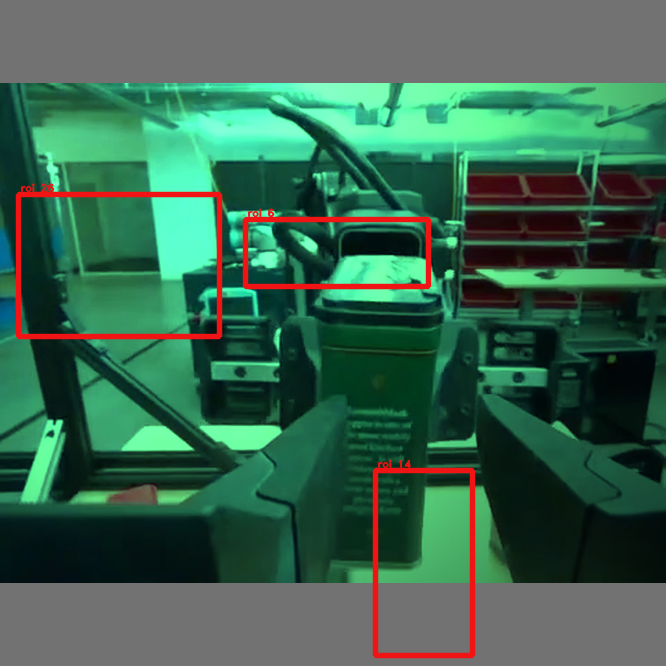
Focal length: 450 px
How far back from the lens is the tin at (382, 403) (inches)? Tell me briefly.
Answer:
I'd say 4.3 inches.
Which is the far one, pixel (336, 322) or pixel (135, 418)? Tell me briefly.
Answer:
Pixel (135, 418) is further.
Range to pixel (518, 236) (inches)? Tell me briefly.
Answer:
Approximately 159.4 inches.
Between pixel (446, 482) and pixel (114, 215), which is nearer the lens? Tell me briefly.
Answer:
Pixel (446, 482) is nearer the lens.
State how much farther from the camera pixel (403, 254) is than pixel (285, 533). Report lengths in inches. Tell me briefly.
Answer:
Pixel (403, 254) sits 7.1 inches further back.
